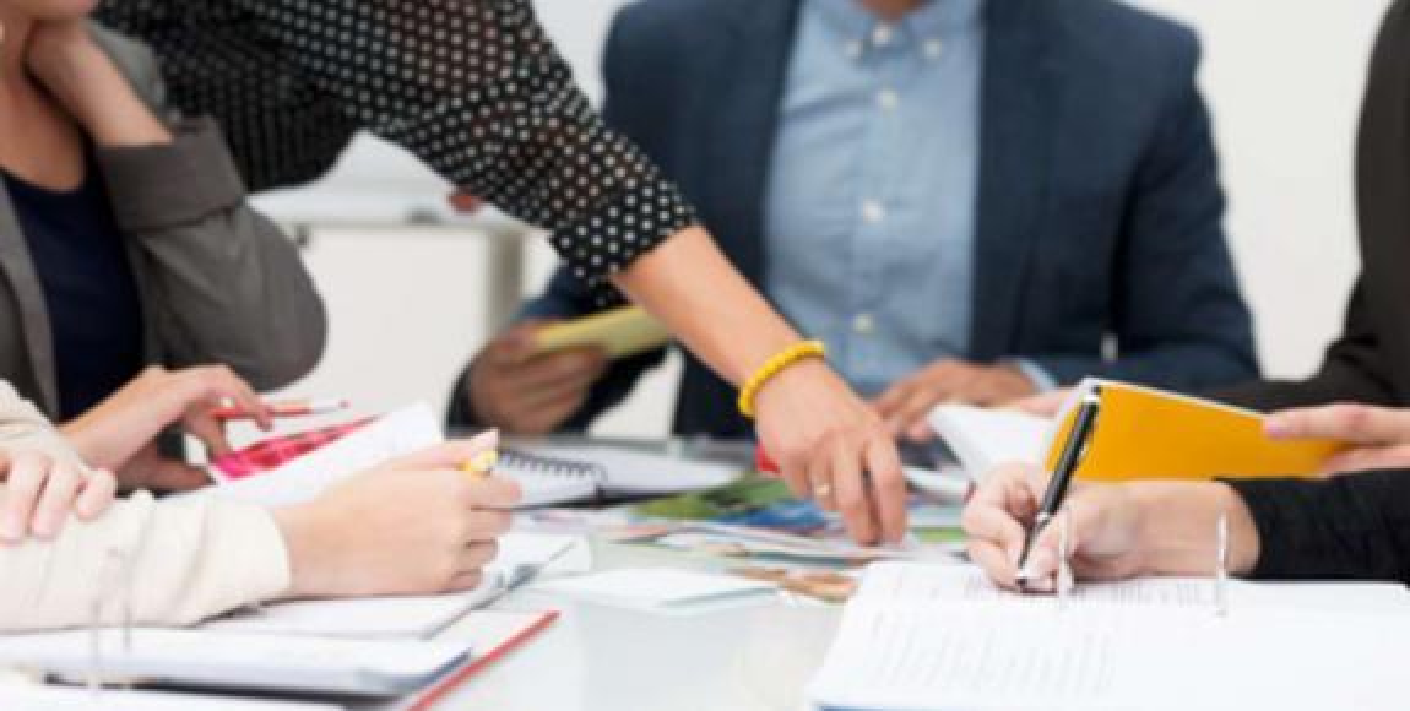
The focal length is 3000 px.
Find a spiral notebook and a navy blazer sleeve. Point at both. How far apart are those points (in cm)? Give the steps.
Spiral notebook: at (604, 474), depth ≈ 235.1 cm
Navy blazer sleeve: at (1173, 263), depth ≈ 289.7 cm
Difference across the image ≈ 56.2 cm
Depth difference = 289.7 - 235.1 = 54.6 cm
Straight-line distance = √(difference across the image² + depth difference²) = √(56.2² + 54.6²) = 78.4 cm
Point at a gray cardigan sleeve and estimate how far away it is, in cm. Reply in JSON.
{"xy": [207, 248], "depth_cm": 238.7}
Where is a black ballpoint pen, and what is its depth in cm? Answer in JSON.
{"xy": [1063, 471], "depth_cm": 183.7}
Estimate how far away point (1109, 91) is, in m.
2.89
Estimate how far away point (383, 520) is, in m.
1.79
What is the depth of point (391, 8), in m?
2.39
